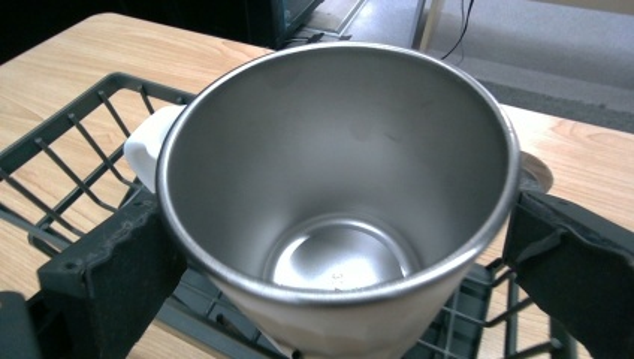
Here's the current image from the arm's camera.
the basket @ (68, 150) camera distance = 294 mm
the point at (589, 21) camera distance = 1791 mm
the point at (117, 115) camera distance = 189 mm
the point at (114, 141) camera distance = 301 mm
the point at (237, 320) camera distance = 174 mm
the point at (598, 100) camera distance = 1381 mm
